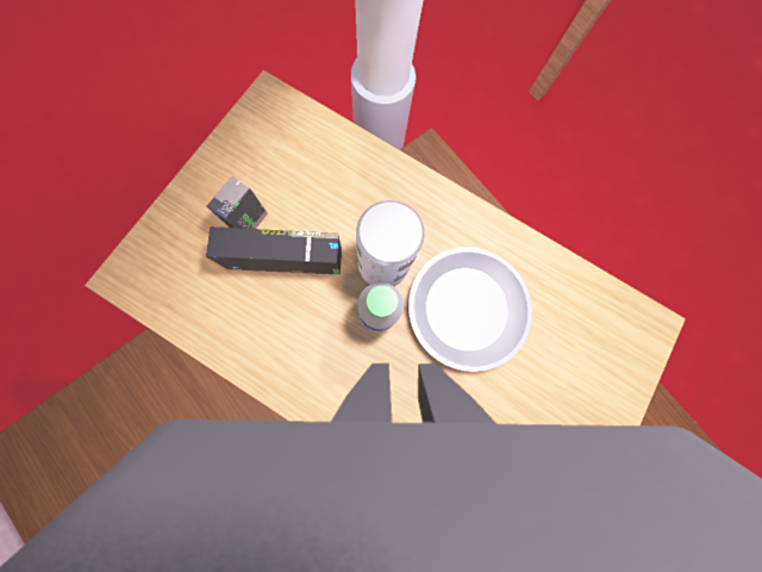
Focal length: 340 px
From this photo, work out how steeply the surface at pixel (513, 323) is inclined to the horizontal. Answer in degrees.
33
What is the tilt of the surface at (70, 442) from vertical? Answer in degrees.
90
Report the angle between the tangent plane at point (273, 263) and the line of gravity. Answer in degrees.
2
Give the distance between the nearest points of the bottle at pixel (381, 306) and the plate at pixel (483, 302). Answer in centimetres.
1.2
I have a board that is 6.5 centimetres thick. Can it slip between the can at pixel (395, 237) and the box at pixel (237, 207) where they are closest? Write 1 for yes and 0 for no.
1
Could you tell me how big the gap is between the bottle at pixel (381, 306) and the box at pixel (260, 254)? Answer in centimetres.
4.3
